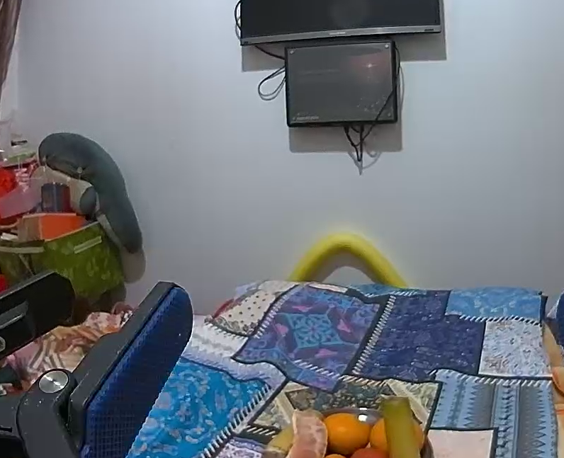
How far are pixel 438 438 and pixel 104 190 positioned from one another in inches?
61.91

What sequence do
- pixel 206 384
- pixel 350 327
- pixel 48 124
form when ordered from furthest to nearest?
pixel 48 124 → pixel 350 327 → pixel 206 384

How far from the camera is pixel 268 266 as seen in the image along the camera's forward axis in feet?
5.691

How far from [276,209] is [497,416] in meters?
1.236

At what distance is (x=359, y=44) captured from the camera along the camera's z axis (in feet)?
4.463

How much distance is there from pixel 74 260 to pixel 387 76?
1357mm

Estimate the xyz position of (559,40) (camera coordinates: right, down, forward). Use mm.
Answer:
(965, -656, 1214)

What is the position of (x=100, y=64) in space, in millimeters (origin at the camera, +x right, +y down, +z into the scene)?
(-843, -690, 1746)

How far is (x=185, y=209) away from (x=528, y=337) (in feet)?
4.617

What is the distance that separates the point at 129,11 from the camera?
1.654 m

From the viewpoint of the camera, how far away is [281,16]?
4.653ft

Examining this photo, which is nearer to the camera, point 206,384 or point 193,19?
point 206,384

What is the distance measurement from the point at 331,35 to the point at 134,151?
0.955m

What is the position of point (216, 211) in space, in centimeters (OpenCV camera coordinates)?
(-26.2, -6.6, 173.9)

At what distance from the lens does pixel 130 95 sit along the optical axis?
1.733m

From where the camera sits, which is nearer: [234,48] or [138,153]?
[234,48]

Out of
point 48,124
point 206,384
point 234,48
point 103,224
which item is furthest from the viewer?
point 48,124

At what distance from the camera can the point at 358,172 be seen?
5.074 feet

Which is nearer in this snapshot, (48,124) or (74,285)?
(74,285)

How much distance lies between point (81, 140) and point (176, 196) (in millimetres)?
488

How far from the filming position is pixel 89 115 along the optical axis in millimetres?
1814

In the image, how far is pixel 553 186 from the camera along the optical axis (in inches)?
53.33

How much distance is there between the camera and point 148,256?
1887 millimetres
